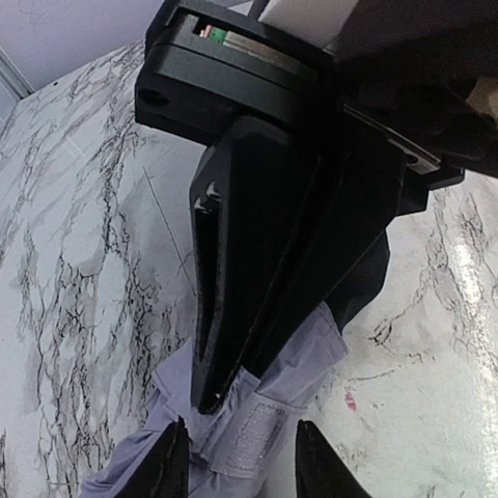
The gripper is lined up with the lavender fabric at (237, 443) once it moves 0.1 centimeters left and 0.9 centimeters down.
